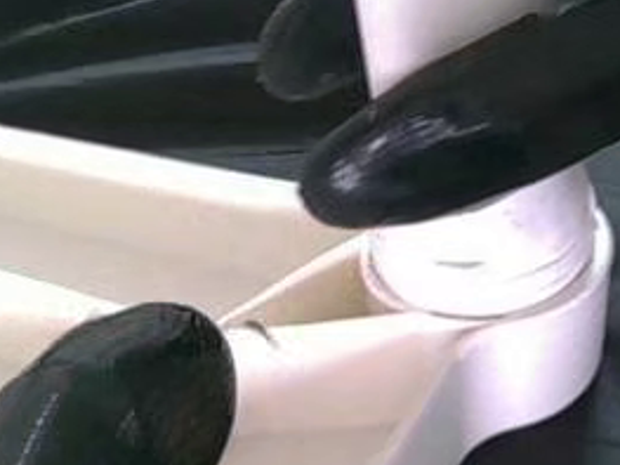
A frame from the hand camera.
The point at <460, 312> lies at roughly 20.6 centimetres from the camera.
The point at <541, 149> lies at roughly 15.9 centimetres from the camera.
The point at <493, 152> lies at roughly 15.8 centimetres from the camera.
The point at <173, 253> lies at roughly 28.2 centimetres from the camera.
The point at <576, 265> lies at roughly 20.8 centimetres from the camera.
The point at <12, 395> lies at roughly 7.5 centimetres from the camera.
